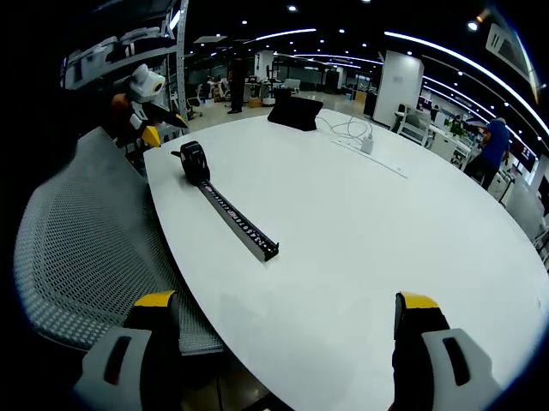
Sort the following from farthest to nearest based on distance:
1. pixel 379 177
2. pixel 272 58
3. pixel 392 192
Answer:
pixel 272 58 > pixel 379 177 > pixel 392 192

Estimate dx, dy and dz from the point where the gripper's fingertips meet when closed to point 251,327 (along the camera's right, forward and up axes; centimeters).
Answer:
(-3.8, 5.2, -7.3)

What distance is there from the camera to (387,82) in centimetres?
347.4

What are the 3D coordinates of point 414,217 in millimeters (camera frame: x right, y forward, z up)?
(305, 336, -14)

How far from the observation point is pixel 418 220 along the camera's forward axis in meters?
0.328

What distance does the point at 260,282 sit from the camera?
0.222 meters

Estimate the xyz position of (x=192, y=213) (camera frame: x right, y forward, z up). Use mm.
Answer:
(-164, 308, -5)

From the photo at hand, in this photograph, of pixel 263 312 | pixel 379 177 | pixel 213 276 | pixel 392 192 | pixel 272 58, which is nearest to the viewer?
pixel 263 312

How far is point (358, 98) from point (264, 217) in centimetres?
643.2

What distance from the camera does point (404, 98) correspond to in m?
3.342

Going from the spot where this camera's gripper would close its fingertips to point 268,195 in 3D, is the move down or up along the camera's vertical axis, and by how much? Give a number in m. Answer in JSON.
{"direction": "up", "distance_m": 0.092}

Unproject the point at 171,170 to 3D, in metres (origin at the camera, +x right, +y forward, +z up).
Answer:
(-0.295, 0.420, 0.108)

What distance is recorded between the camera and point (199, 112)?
3.603 meters

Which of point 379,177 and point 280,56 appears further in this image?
point 280,56

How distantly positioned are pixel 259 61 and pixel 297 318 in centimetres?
636.3

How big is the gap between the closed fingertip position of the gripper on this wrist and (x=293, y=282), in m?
0.106

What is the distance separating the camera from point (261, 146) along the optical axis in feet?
1.750

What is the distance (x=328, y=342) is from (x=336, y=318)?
0.032m

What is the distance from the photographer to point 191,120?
11.091ft

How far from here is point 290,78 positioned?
16.058 feet

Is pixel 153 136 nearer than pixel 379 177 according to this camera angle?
Yes

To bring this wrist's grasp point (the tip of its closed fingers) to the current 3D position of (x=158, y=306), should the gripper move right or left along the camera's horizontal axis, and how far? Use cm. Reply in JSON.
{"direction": "left", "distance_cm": 7.1}

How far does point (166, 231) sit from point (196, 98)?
166.65 inches

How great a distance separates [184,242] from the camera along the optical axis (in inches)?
10.16

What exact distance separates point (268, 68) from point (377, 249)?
6.144 metres

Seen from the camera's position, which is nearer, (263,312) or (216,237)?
(263,312)

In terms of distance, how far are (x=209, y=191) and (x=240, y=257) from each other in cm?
16.1
